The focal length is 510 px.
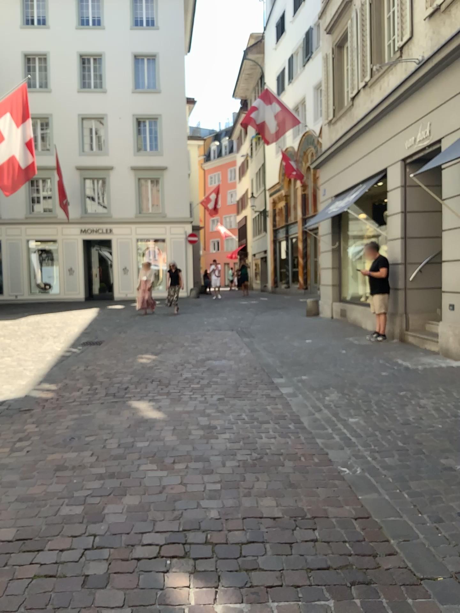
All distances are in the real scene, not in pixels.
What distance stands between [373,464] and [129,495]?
158 centimetres

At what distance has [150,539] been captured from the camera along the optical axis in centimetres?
241

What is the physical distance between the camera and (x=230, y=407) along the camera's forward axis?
464 cm

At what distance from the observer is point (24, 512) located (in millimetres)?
2695

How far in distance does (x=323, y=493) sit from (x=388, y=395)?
2.18 m

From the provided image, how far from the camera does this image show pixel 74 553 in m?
2.30

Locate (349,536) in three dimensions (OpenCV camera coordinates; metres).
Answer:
(0.57, 1.12, 2.45)

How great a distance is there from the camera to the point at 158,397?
4.94 m

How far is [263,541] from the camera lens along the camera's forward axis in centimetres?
240

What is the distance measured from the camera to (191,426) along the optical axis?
13.4ft

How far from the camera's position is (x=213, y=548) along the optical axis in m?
2.34

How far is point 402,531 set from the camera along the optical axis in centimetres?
251

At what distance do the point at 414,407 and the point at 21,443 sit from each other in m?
3.24

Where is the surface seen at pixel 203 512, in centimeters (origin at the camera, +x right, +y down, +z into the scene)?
(-14, 109, 267)

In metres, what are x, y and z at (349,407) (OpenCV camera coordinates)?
(1.07, 0.92, 4.57)
